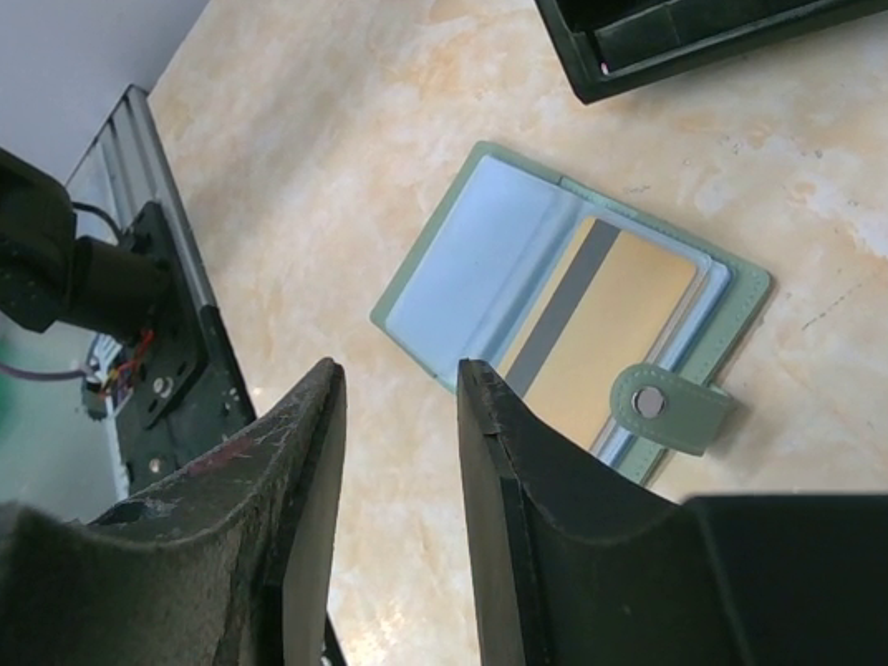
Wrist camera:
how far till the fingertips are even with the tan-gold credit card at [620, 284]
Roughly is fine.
about 9 cm
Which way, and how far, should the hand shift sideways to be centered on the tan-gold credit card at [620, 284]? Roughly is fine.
right: 8 cm
